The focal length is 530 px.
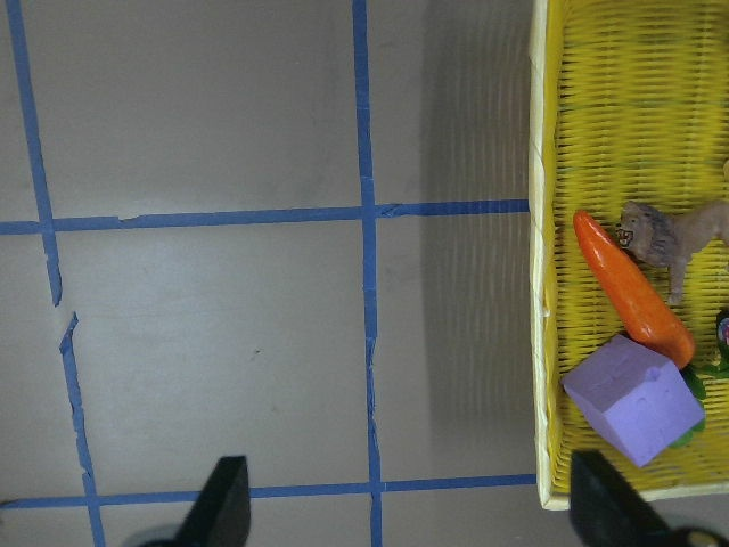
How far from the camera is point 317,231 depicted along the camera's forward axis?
1.330 ft

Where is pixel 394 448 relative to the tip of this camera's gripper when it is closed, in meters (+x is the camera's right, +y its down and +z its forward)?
(0.012, 0.090, 0.290)

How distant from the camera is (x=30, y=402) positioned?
1.417ft

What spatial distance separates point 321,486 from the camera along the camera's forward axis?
45.7 centimetres

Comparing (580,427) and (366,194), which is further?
(580,427)

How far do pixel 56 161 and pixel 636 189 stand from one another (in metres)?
0.430

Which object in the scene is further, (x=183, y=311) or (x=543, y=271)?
(x=183, y=311)

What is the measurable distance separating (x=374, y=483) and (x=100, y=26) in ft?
1.354

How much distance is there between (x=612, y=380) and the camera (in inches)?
14.98

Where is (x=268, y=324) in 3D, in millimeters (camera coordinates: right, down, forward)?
(-78, 39, 422)

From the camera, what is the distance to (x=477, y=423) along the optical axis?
1.466 ft

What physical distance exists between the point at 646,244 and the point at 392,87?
21.3 centimetres

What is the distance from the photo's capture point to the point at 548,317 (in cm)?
35.9

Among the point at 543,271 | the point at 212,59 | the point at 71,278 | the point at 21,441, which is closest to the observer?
the point at 543,271

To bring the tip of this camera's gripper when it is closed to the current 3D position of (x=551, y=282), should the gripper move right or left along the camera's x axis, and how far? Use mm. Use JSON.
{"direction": "right", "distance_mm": 119}

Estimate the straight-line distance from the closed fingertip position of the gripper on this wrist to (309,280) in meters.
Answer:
0.265

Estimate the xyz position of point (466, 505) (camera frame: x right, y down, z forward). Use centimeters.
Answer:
(8.8, 20.3, 46.5)

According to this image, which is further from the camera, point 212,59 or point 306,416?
point 306,416

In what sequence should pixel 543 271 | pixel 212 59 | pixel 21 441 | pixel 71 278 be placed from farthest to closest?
1. pixel 21 441
2. pixel 71 278
3. pixel 212 59
4. pixel 543 271

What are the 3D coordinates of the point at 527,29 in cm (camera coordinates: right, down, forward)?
(11.5, -17.5, 37.6)

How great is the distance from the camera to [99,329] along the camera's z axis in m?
0.419

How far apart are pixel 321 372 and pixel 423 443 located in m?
0.108

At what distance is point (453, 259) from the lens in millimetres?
413

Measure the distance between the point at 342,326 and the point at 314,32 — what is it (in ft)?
0.718

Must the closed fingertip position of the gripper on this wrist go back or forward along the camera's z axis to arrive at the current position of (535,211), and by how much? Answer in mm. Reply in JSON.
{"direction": "forward", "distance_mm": 172}

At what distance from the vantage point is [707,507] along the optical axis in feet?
1.554

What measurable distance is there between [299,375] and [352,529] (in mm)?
153
